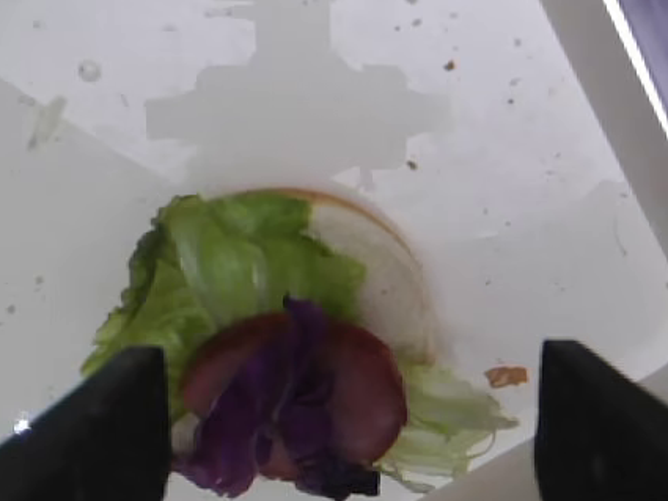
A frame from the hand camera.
### Which way and how far, horizontally and vertically, to line the fingers up with the tray at pixel x=90, y=52? Tell me briefly.
Roughly 7.0 cm left and 3.6 cm up.

### Would moving the gripper 5.3 cm in its pointing direction leave it still before the tray at pixel x=90, y=52? True or false?
true

